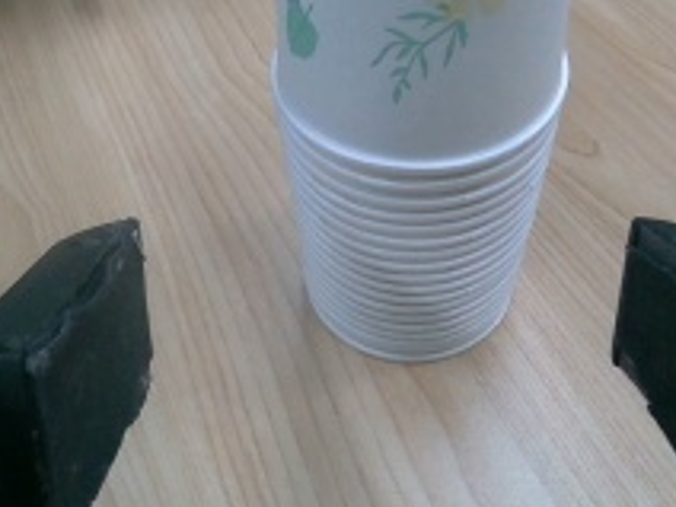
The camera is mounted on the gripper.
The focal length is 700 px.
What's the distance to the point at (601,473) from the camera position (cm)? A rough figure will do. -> About 20 cm.
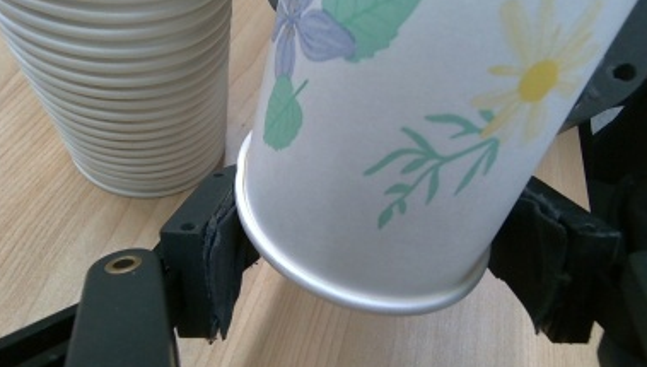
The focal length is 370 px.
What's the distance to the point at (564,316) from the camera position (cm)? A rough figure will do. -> About 8 cm.
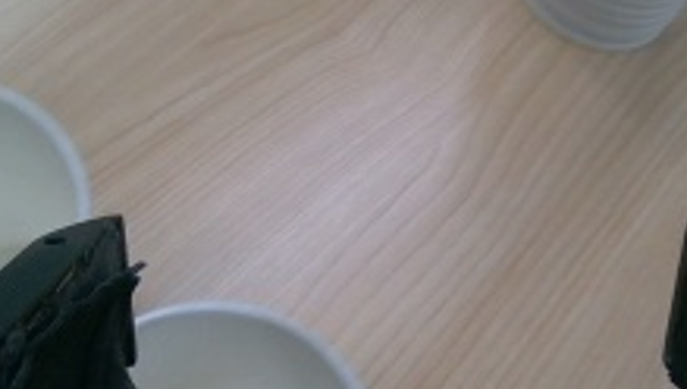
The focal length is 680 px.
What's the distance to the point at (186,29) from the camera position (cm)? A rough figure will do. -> About 27 cm.
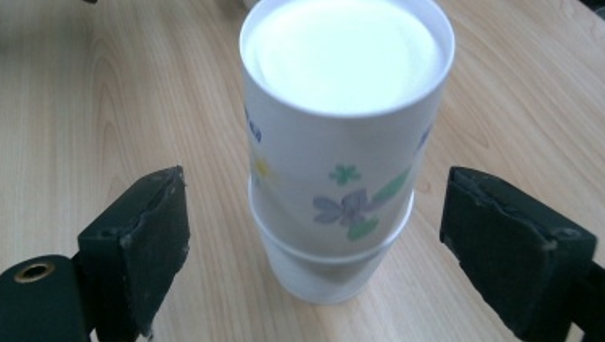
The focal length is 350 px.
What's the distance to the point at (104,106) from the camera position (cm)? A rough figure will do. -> About 31 cm.
